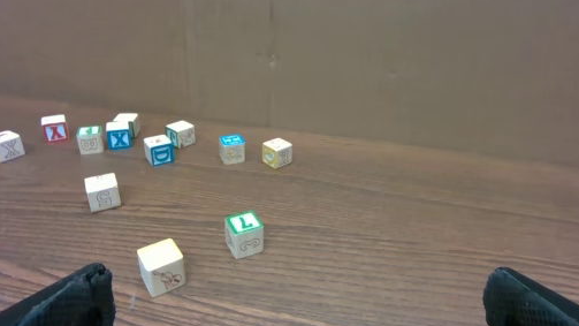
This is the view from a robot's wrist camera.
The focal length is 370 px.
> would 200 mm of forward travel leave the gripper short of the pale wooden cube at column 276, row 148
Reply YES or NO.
YES.
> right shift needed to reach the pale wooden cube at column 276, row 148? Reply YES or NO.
NO.
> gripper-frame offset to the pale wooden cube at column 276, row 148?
Left 45 mm, down 140 mm and forward 391 mm.
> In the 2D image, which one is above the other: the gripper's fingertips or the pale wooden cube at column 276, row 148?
The pale wooden cube at column 276, row 148.
